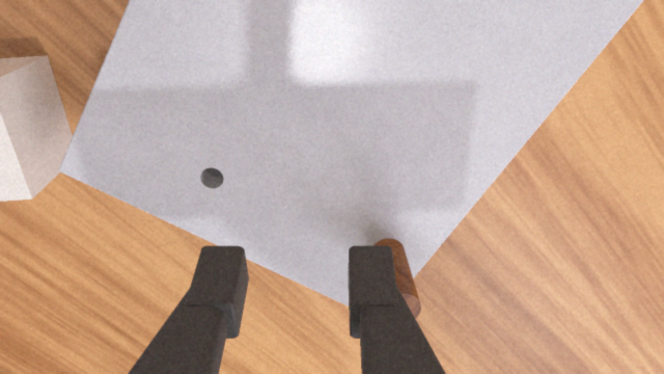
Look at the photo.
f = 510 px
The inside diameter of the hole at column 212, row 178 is 8 millimetres.
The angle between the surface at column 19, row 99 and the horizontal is 90°.
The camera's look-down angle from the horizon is 63°.
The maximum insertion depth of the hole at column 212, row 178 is 10 millimetres.
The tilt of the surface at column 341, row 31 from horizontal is 0°.
